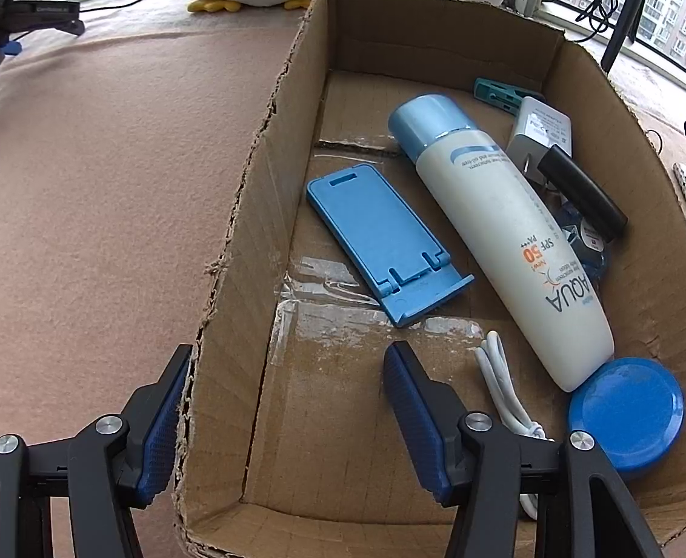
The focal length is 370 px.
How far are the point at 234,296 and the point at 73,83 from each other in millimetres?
279

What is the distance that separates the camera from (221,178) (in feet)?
0.562

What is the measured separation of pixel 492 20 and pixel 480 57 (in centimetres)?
2.8

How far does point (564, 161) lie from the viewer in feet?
0.486

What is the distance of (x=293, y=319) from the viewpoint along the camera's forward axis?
135 mm

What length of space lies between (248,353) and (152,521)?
0.077 metres

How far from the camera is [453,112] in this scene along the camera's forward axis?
15.8 centimetres

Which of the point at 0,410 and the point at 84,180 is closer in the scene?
the point at 0,410

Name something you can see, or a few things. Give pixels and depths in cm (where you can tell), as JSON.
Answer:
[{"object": "white cable", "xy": [506, 396]}, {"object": "charger", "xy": [542, 129], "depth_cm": 16.6}, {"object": "blue phone stand", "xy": [379, 238], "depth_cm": 15.0}, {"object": "sunscreen bottle", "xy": [501, 233], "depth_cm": 13.1}, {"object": "blue lid", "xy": [625, 414]}, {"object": "teal clip", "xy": [497, 90], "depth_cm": 20.0}]

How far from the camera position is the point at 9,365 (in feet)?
0.377

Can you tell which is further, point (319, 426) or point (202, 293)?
point (202, 293)

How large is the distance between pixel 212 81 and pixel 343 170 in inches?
4.93

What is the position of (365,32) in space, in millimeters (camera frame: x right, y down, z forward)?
(19, -150, 193)

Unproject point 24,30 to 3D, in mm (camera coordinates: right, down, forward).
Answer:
(-292, -233, 191)

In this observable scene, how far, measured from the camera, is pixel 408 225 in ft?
0.506

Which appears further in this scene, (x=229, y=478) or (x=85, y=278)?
(x=85, y=278)

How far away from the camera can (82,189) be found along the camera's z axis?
16.3cm

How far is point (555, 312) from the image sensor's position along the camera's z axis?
11.9 cm
